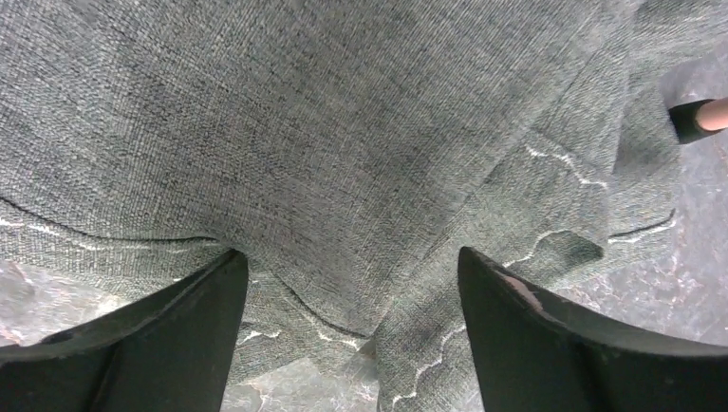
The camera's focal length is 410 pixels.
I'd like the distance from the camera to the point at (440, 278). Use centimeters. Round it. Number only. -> 18
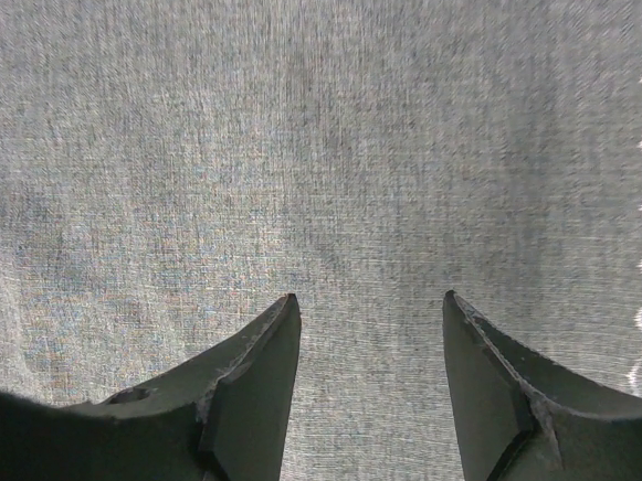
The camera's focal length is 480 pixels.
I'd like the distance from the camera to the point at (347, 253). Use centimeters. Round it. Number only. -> 20
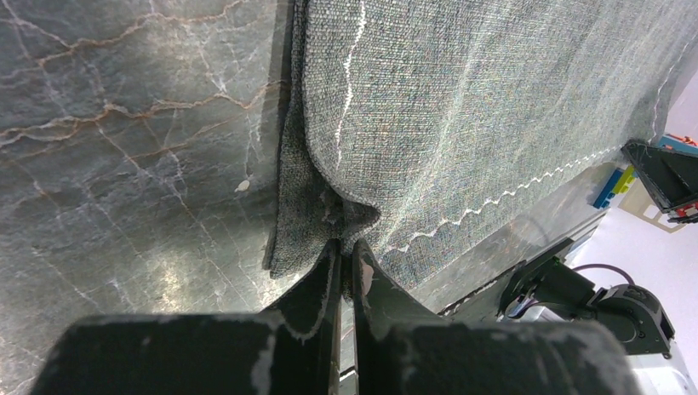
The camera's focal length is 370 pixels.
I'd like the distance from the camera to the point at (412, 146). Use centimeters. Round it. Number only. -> 16
